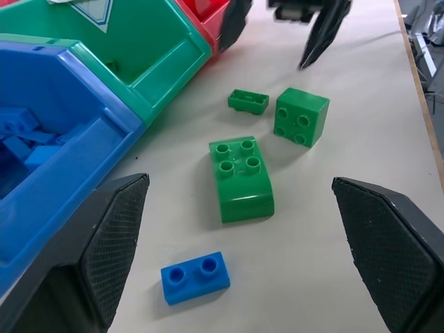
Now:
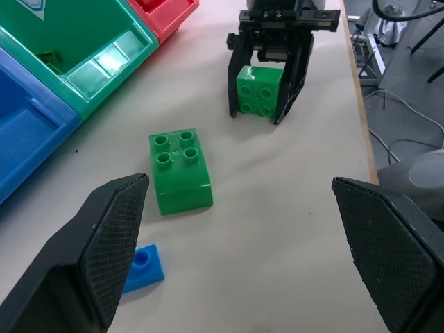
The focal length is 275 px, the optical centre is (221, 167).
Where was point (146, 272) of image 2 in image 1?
[214, 279]
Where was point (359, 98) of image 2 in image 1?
[422, 106]
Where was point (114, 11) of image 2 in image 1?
[172, 22]
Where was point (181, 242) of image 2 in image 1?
[243, 250]
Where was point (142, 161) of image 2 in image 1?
[202, 169]
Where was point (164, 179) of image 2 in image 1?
[227, 187]
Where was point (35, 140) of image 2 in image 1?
[107, 147]
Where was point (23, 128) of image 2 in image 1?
[98, 136]
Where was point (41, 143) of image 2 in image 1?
[112, 150]
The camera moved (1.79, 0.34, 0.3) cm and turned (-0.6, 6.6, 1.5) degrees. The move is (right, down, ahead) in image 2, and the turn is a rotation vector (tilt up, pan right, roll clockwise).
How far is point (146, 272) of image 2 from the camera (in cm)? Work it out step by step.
Same point in image 1: (214, 279)
Lens distortion: small
Corrected for the turn = (214, 279) rotated by (0.6, -6.6, -1.5) degrees = (185, 277)
Parallax in x = 185 - 146 = 39 px
Pixels from centre = 185 - 221 = -36 px
Depth = (focal length · move right - pixels from centre · move ahead) / parallax = (275 · 1.79 - (-36) · 0.3) / 39 = (492.25 - (-10.8)) / 39 = 503.05 / 39 = 12.9 cm
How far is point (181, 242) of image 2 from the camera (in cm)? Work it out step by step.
Same point in image 1: (243, 250)
Lens distortion: small
Corrected for the turn = (243, 250) rotated by (0.6, -6.6, -1.5) degrees = (213, 246)
Parallax in x = 213 - 181 = 32 px
Pixels from centre = 213 - 221 = -8 px
Depth = (focal length · move right - pixels from centre · move ahead) / parallax = (275 · 1.79 - (-8) · 0.3) / 32 = (492.25 - (-2.4)) / 32 = 494.65 / 32 = 15.5 cm
